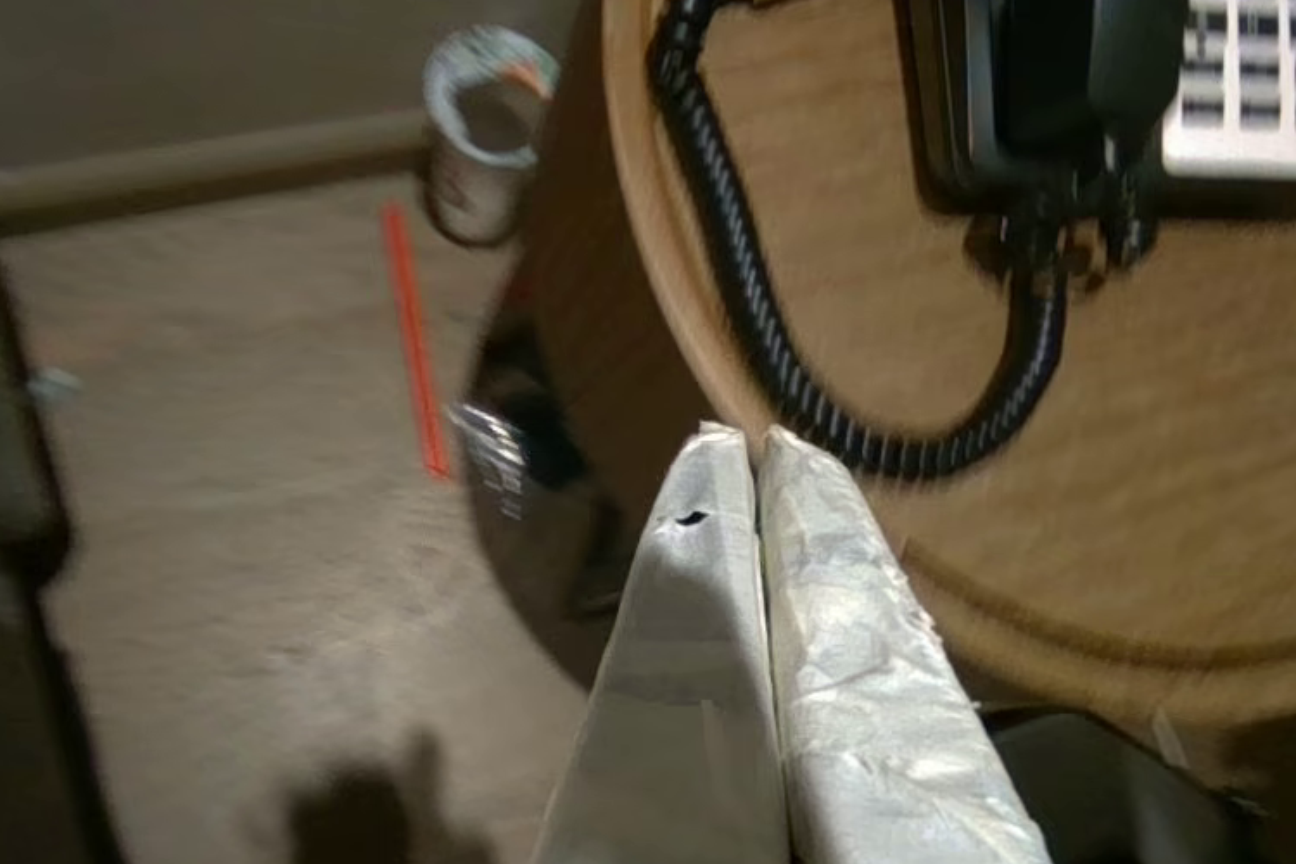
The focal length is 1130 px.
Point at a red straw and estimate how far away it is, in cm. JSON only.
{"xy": [393, 209], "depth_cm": 91.0}
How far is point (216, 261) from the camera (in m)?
0.875
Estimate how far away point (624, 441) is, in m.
0.420
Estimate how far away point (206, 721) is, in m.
0.839
